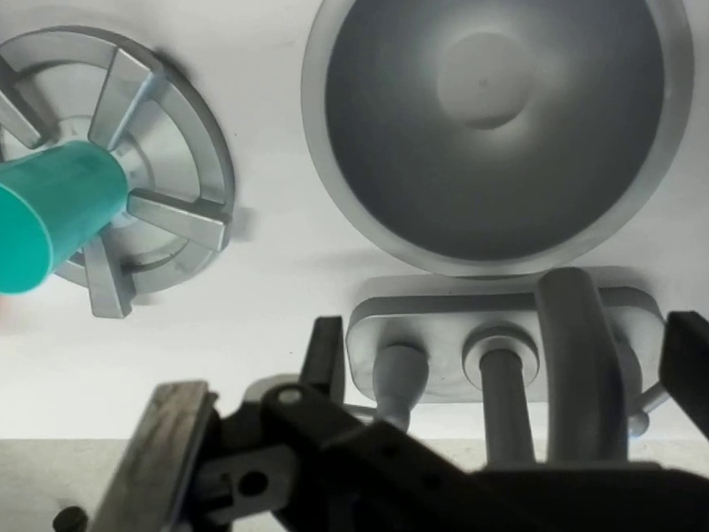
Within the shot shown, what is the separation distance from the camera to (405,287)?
0.29 metres

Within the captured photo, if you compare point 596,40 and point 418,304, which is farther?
point 418,304

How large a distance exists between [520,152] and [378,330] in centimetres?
10.9

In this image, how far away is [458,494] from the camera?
8.0cm

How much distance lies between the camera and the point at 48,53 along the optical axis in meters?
0.27

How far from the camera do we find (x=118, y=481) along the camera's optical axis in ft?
0.31

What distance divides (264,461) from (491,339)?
181 millimetres

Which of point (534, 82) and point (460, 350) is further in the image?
point (460, 350)

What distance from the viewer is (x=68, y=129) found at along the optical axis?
0.935ft

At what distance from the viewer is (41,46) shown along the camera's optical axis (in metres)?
0.27

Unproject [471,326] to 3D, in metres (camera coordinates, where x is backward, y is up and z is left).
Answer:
(-0.281, -0.029, -0.057)

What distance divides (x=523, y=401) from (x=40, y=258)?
0.676ft

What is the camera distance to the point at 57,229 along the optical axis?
0.24m

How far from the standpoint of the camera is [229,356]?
1.102ft

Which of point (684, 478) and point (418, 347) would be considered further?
point (418, 347)

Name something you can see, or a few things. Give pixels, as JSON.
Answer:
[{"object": "spout", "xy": [580, 362]}]

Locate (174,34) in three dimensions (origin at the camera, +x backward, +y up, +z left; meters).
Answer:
(-0.262, 0.099, 0.077)

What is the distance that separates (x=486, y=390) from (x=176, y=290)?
172 millimetres
